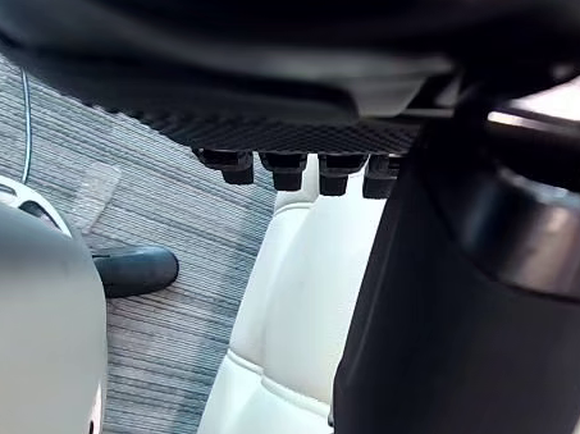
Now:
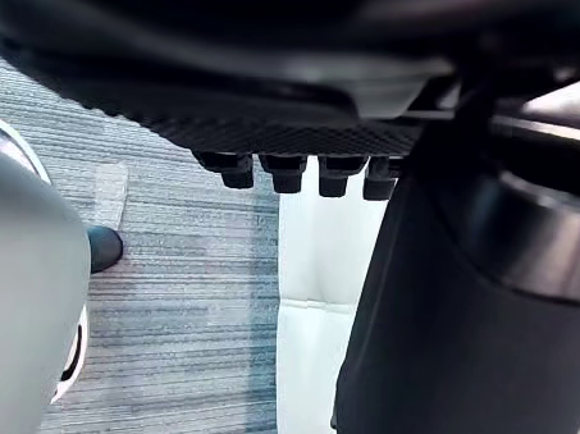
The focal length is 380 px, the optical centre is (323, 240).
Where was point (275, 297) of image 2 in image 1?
[227, 343]
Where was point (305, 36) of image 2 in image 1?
on the gripper
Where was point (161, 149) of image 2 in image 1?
[162, 163]
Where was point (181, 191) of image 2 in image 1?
[167, 209]
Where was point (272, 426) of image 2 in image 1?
out of view
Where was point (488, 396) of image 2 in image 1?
on the gripper
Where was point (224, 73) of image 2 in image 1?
on the gripper
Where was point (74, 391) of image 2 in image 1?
out of view
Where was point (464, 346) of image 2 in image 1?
on the gripper
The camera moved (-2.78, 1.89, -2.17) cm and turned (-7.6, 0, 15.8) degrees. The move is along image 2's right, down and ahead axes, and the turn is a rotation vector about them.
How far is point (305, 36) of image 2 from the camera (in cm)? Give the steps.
Same point in image 1: it moves with the camera, so can't triangulate
Depth ≈ 4.5 cm
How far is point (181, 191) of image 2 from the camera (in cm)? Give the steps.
Same point in image 1: (167, 209)
Lens distortion: small
Without the rotation = (167, 209) rotated by (7.6, 0, -15.8) degrees = (156, 203)
Shift in x = 156 - 181 = -25 px
Pixels from centre = 156 - 323 = -167 px
Depth = (focal length × move right - pixels from centre × move ahead) / shift = (380 × (-2.78) - (-167) × (-2.17)) / (-25) = (-1056.4 - 362.39) / (-25) = -1418.79 / (-25) = 56.8 cm
